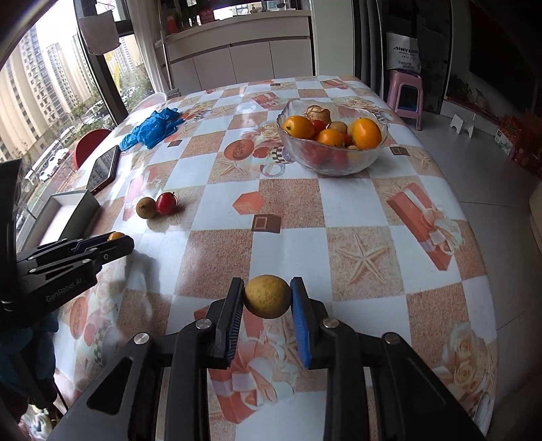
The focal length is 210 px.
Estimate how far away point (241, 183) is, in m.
0.226
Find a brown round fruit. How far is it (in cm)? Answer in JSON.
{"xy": [339, 126], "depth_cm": 22.5}
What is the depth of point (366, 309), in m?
0.133
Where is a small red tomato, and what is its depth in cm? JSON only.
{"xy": [166, 203], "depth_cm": 20.5}
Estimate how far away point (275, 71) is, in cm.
118.5
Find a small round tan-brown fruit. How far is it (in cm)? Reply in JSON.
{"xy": [268, 296], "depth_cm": 10.5}
